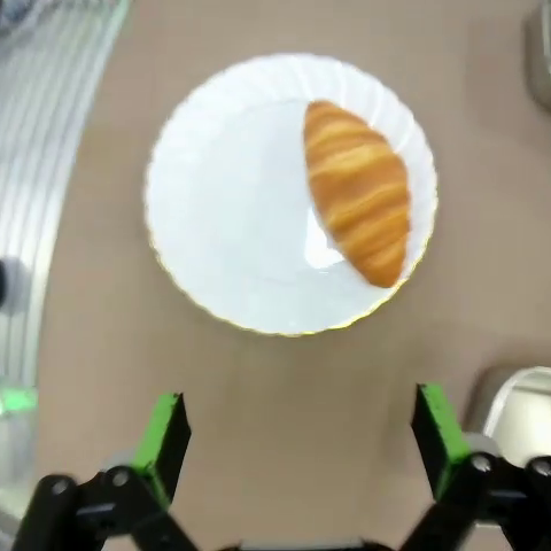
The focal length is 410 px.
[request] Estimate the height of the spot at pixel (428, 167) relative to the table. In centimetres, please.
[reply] 1.6
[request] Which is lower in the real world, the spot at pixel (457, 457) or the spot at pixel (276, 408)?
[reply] spot at pixel (276, 408)
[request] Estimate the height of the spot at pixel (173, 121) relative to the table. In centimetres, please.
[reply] 1.6
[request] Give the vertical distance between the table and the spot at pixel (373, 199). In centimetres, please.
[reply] 4.4
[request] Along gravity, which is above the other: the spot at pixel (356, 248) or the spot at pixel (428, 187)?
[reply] spot at pixel (356, 248)
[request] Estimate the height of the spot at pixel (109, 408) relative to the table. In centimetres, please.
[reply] 0.0
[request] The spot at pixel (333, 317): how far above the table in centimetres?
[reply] 1.6
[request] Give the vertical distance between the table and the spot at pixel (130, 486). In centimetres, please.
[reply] 23.0
